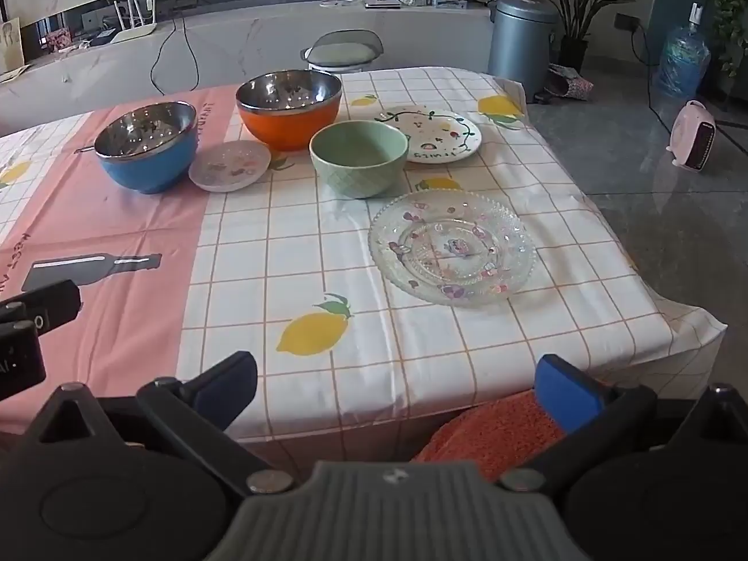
Prompt: Is it a mistake to think the pink heater is smaller in real life than the green bowl seen at (360, 171)?
Options: yes | no
Response: yes

Prompt: As a diptych made by cutting this image in two, which panel omits the pink heater, right or left?
Options: left | right
Response: left

Prompt: If the ratio of the length of the pink heater to the length of the green bowl seen at (360, 171) were reported as greater than 1, would that be an error?
Options: yes | no
Response: no

